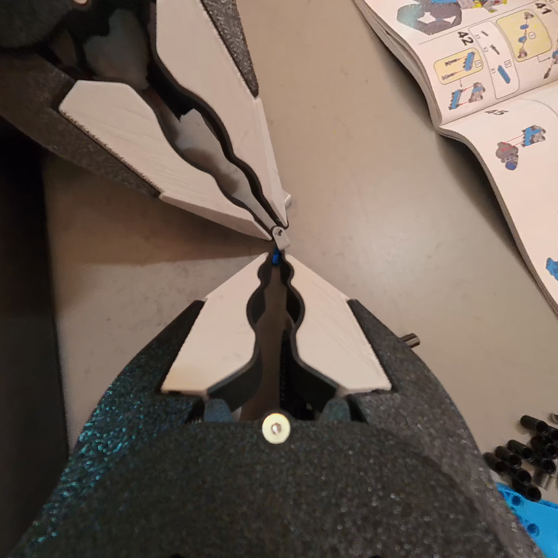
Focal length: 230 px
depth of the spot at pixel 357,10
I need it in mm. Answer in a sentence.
The spot at pixel 357,10 has a depth from the camera of 192 mm.
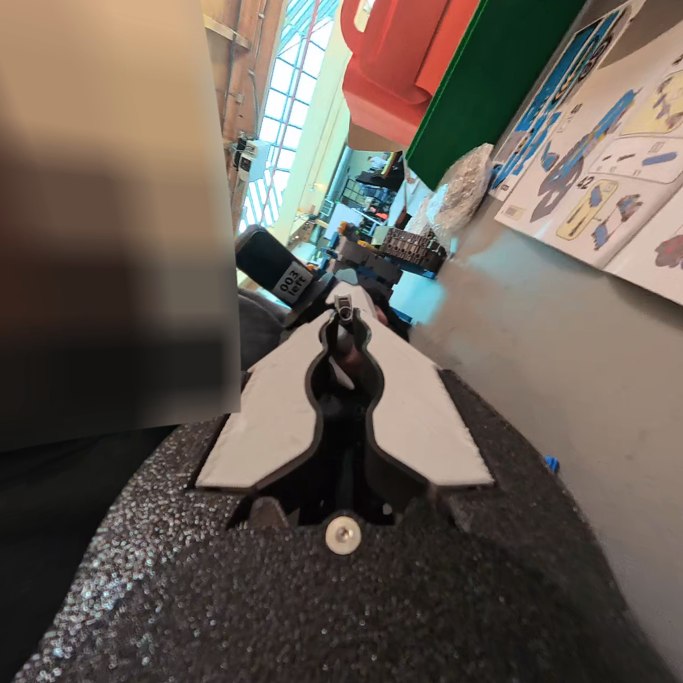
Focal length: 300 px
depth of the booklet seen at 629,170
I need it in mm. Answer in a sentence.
The booklet seen at 629,170 has a depth from the camera of 152 mm.
